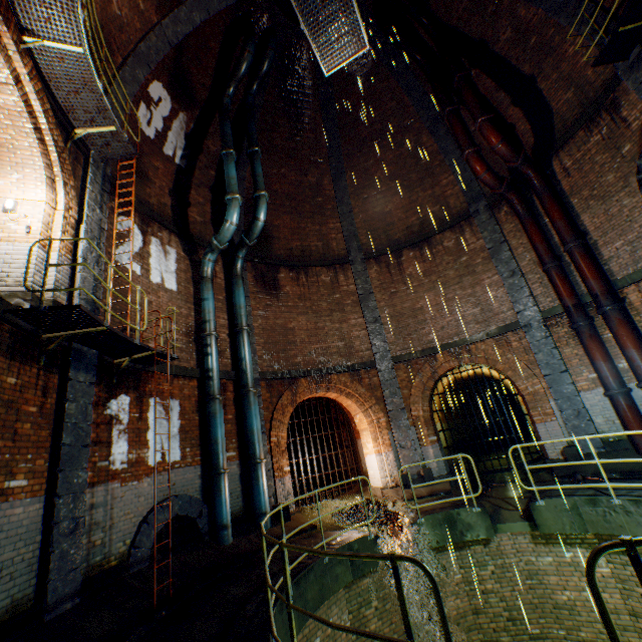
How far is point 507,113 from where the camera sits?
11.9 metres

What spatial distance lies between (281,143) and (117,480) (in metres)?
14.0

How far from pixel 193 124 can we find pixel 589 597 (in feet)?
58.5

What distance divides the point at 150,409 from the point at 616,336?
41.4ft

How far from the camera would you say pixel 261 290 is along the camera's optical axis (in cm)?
1304

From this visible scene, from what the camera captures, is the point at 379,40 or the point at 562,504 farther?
the point at 379,40

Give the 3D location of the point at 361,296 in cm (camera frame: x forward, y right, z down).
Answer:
(1405, 178, -108)

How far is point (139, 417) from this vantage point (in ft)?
25.2

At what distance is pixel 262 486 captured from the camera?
9336 millimetres

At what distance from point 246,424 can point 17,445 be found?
5758 mm

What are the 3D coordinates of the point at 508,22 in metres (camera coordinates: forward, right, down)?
(10.74, 6.26, -9.99)

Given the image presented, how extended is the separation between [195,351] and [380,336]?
7.23 metres

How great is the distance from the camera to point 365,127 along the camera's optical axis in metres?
14.8

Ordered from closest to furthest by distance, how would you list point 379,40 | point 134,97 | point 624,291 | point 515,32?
point 624,291 → point 134,97 → point 515,32 → point 379,40

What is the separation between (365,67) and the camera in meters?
13.7

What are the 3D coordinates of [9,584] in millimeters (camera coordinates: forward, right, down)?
(4402, -4272, 3611)

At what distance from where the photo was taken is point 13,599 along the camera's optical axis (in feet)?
14.5

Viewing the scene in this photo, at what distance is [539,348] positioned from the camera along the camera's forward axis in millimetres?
10781

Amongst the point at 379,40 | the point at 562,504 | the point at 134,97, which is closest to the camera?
the point at 562,504

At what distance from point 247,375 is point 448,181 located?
38.3 ft

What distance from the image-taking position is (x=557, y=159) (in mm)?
10727

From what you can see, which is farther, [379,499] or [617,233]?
[379,499]

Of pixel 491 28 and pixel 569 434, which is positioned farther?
pixel 491 28
